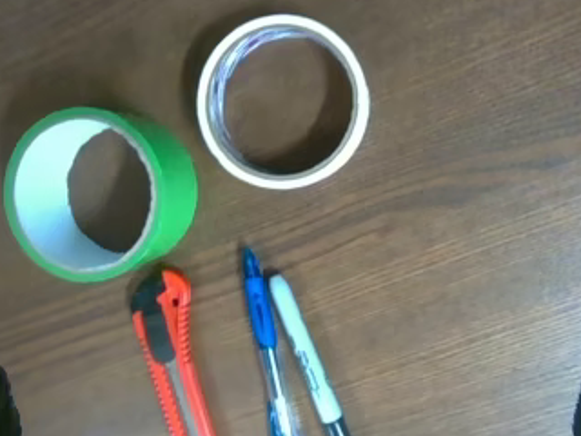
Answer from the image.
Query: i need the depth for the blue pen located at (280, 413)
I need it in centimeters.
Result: approx. 33.5 centimeters
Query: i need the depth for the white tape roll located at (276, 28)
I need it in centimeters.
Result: approx. 31.4 centimeters
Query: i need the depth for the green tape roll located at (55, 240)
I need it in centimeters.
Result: approx. 32.3 centimeters
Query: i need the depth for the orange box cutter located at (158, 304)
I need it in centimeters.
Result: approx. 33.9 centimeters
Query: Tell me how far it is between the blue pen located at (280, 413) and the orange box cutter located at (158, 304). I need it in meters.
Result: approx. 0.093 meters
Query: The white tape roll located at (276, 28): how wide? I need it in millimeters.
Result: approx. 91 millimeters
